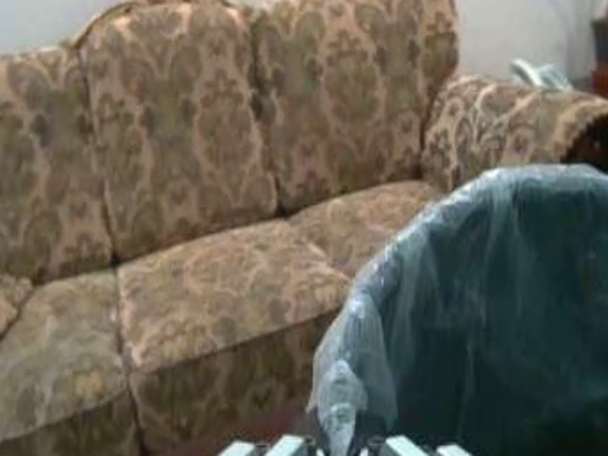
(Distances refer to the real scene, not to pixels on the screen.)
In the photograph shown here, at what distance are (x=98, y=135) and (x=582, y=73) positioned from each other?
224.6cm

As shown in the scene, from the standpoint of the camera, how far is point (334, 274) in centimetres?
147.7

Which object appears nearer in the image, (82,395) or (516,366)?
(516,366)

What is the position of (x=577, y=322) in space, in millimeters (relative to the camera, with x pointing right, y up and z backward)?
(131, -34, -273)

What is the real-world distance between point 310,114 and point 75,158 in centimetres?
75.2

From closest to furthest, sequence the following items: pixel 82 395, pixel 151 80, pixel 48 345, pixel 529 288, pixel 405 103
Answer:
pixel 529 288 → pixel 82 395 → pixel 48 345 → pixel 151 80 → pixel 405 103

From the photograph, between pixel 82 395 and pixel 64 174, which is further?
pixel 64 174

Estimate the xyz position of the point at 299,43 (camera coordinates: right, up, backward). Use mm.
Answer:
(-14, 462, -1921)

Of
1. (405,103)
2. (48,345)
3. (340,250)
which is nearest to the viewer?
(48,345)

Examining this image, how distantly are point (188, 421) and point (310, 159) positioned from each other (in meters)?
0.870

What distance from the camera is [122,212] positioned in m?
1.779

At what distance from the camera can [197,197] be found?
1.837m

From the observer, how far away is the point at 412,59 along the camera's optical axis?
203.9cm

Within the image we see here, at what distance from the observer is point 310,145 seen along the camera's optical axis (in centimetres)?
194.3

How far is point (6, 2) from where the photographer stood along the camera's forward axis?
1878mm

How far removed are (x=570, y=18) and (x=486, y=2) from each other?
480mm

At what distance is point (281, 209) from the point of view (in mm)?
1954

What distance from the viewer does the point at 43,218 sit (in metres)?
1.702

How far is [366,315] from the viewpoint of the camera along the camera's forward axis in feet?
0.771

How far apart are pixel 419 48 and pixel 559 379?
6.135ft

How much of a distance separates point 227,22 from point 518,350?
1726 mm

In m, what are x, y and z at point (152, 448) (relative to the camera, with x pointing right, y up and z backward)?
(-0.342, -0.373, -1.291)

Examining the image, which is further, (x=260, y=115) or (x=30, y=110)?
(x=260, y=115)
